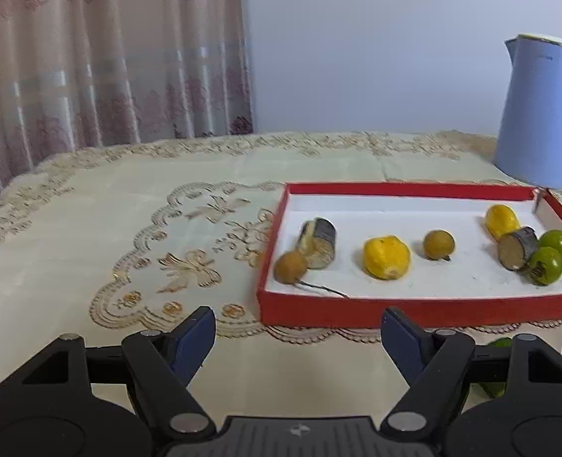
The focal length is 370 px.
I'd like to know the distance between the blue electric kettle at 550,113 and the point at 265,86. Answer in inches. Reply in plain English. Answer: It comes to 43.6 inches.
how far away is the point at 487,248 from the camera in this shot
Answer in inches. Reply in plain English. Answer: Estimated at 13.4 inches.
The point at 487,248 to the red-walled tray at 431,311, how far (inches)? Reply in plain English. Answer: That's roughly 5.7 inches.
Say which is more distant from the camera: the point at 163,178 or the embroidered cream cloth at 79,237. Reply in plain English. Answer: That would be the point at 163,178.
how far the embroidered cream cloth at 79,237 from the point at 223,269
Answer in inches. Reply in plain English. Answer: Roughly 8.1 inches in a straight line.
